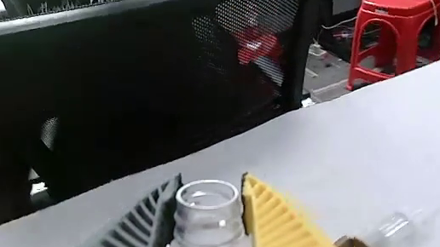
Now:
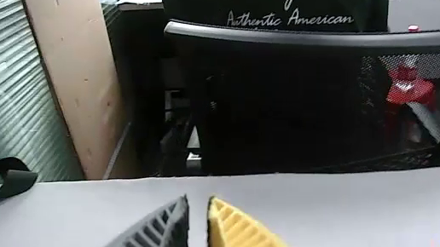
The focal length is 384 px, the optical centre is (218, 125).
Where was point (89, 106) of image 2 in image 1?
out of view
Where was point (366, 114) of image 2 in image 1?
[203, 83]
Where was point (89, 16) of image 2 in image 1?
out of view
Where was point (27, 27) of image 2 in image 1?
out of view
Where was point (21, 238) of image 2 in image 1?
out of view
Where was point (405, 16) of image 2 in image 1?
out of view
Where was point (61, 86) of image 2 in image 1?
out of view
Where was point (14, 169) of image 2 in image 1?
out of view
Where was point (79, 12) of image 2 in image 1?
out of view
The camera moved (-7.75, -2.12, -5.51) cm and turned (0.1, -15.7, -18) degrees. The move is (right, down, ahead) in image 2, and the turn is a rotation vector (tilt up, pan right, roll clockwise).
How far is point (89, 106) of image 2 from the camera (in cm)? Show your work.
Same point in image 1: out of view, so can't triangulate
Depth by eye ≈ 110.6 cm
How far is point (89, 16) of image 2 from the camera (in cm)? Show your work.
Same point in image 1: out of view, so can't triangulate
Depth by eye ≈ 112.4 cm
